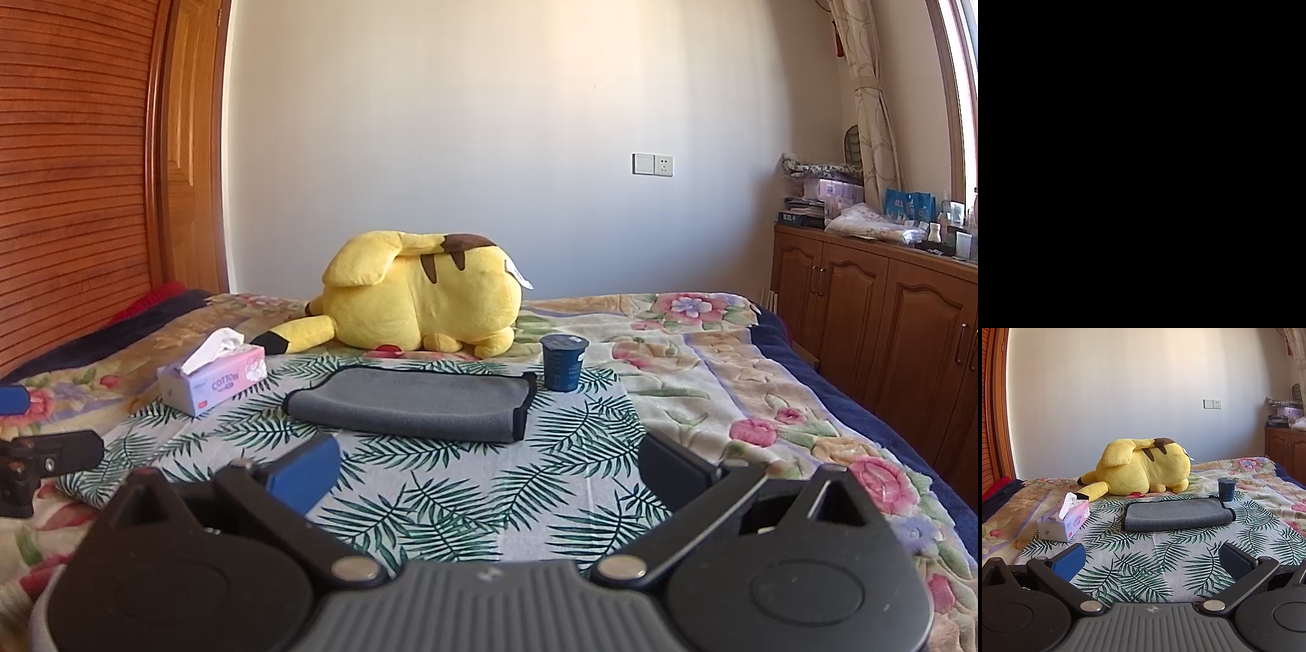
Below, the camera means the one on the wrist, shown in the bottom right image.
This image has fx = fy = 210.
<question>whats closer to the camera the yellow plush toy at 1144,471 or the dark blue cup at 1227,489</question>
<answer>The dark blue cup</answer>
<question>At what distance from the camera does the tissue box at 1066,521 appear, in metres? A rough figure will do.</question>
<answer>0.45 metres</answer>
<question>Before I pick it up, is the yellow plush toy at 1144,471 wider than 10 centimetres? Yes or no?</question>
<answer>Yes</answer>
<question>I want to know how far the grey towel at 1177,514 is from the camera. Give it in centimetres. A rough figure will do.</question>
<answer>55 centimetres</answer>
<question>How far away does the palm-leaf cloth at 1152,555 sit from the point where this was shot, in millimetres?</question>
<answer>407 millimetres</answer>
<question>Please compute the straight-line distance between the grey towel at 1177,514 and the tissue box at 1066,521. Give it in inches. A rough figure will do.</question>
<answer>11 inches</answer>
